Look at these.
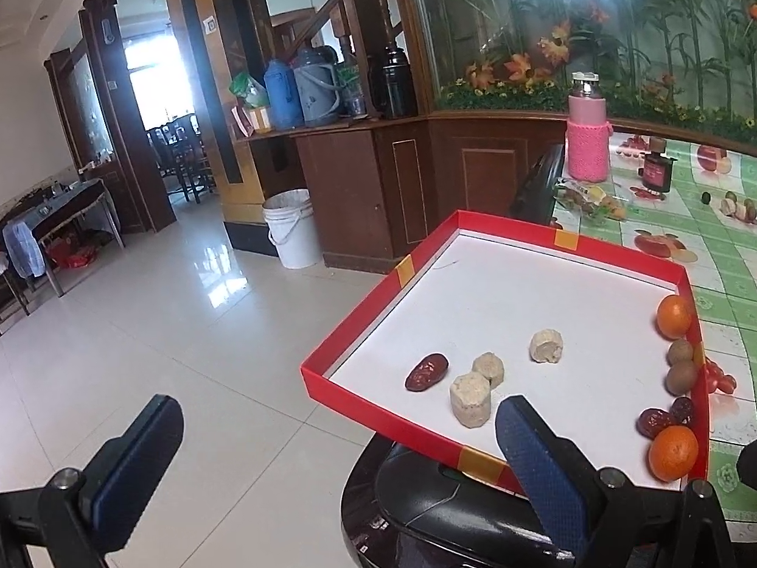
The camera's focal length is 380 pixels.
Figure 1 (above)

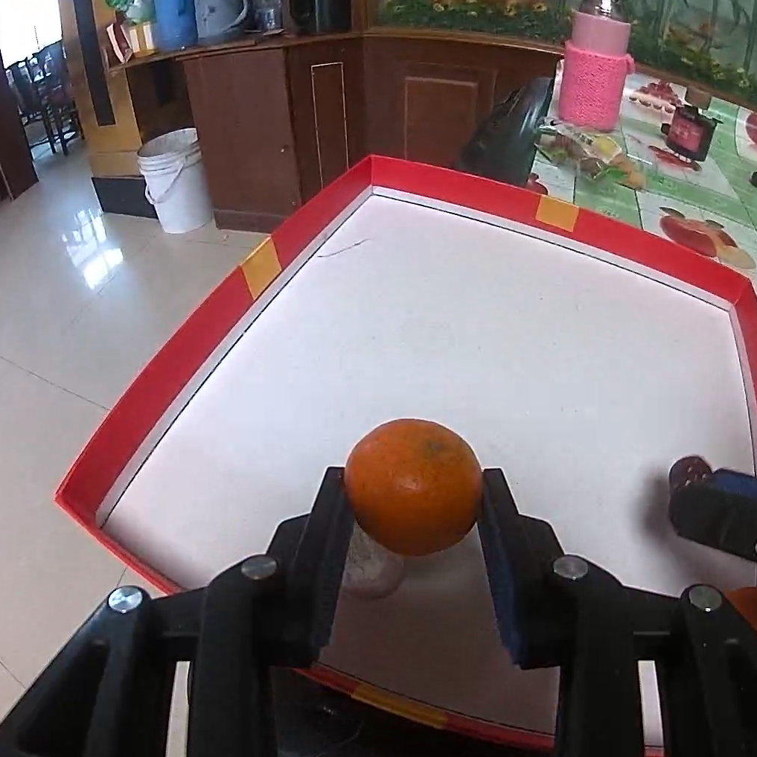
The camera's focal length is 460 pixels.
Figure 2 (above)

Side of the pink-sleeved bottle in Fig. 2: right.
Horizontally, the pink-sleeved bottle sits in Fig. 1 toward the right.
